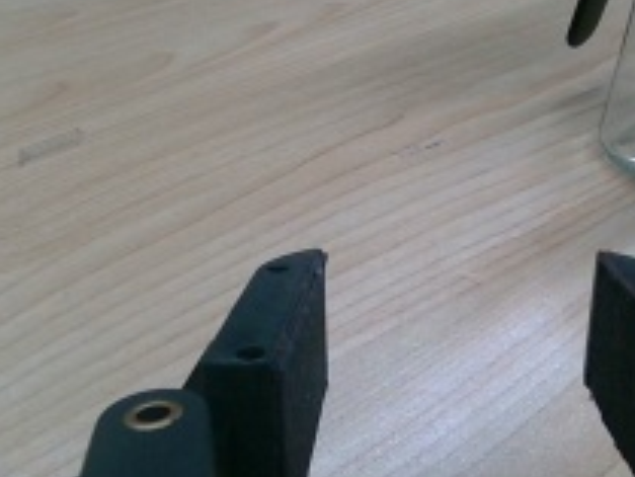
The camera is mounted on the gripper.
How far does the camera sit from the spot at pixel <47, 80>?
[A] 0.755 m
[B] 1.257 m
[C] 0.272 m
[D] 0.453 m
C
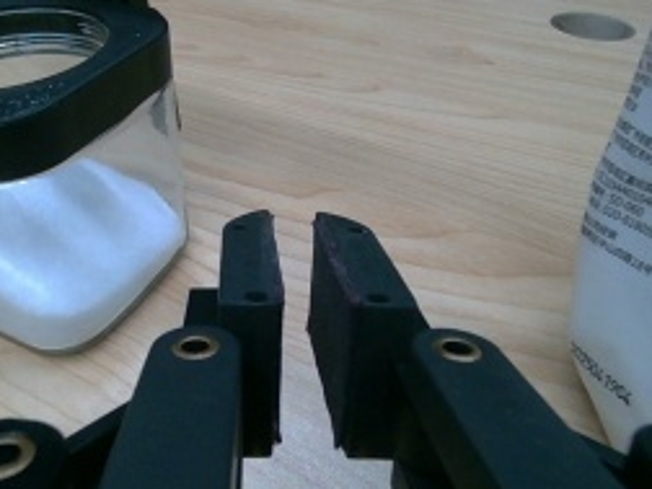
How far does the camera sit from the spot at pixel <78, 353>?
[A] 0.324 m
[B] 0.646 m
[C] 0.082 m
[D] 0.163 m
D
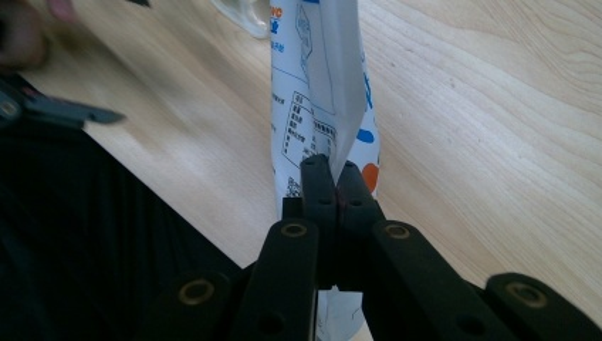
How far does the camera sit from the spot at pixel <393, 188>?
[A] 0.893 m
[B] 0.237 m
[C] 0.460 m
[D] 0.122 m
B
